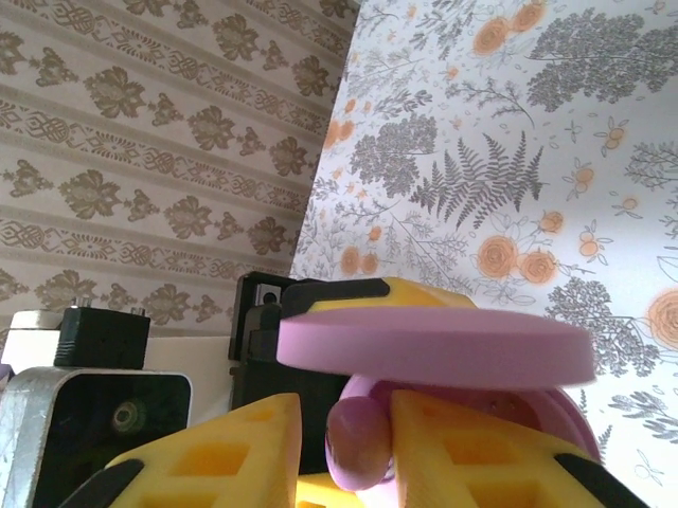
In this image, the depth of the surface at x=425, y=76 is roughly 50 cm.
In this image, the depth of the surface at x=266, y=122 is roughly 68 cm.
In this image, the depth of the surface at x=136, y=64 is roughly 56 cm.
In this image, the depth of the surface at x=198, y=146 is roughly 63 cm.
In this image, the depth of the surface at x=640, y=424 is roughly 28 cm.
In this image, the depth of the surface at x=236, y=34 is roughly 63 cm.
